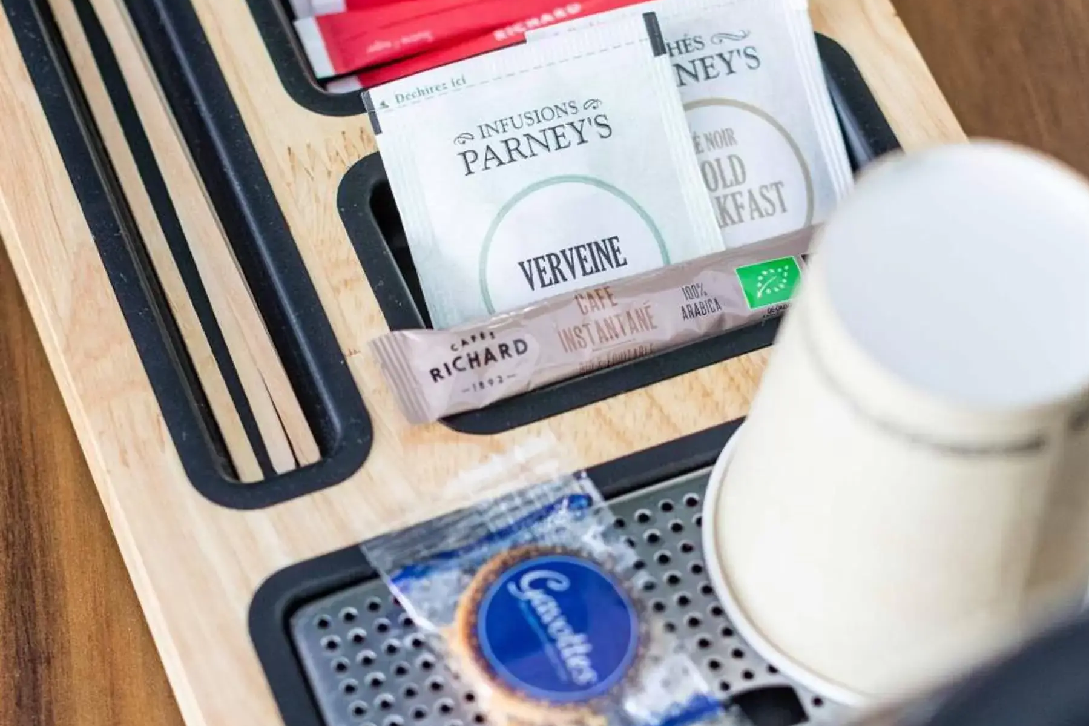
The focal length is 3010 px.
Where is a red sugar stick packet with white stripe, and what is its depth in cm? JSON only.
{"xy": [498, 10], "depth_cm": 67.6}
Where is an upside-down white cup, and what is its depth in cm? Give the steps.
Position in the image: (930, 426)
Edge pixels: (826, 688), (1039, 159)
Size in pixels = sqrt((1039 - 826)^2 + (688 - 159)^2) = 570 px
Real size ≈ 9.7 cm
Depth = focal length * real size / size in pixels = 3010 * 9.7 / 570 = 51.2 cm
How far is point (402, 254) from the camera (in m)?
0.649
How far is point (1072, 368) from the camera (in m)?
0.498
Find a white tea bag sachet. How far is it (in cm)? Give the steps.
Position in the image: (543, 168)
Edge pixels: (402, 204), (688, 135)
Size in pixels = sqrt((688 - 402)^2 + (204 - 135)^2) = 294 px
Real size ≈ 6.2 cm
Depth = focal length * real size / size in pixels = 3010 * 6.2 / 294 = 63.5 cm
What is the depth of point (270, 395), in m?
0.621
